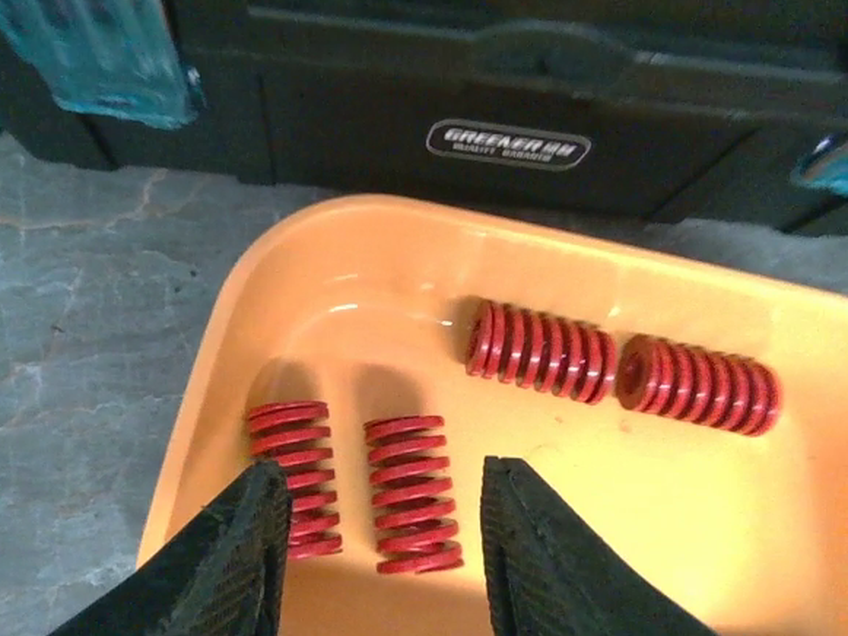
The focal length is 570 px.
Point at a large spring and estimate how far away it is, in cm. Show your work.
Position in the image: (285, 432)
Edge pixels: (285, 403), (306, 556)
Apparent span = √((306 - 285)² + (556 - 403)²) = 154 px
True span ≈ 5.0 cm
Depth = focal length · true span / apparent span = 570 · 5.0 / 154 = 18.5 cm
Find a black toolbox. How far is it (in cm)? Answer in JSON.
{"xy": [664, 89], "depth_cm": 17.2}
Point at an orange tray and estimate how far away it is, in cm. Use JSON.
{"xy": [343, 309], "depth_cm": 23.5}
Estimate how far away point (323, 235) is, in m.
0.191
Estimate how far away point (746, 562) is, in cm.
22.0
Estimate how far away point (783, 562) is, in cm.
22.0
